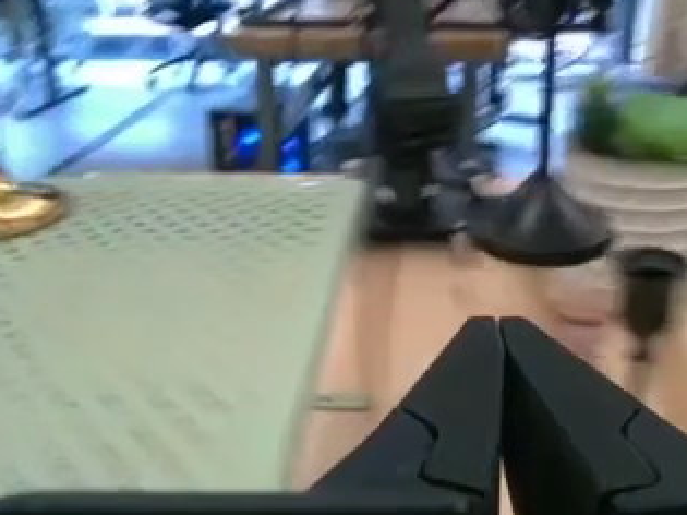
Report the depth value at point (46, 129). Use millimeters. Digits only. 4048
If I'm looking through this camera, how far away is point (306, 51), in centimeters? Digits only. 196.9
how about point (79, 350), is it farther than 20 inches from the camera no
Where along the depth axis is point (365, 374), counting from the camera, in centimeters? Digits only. 51.0
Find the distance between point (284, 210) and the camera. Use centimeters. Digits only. 38.4
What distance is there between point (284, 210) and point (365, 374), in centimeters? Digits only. 17.3
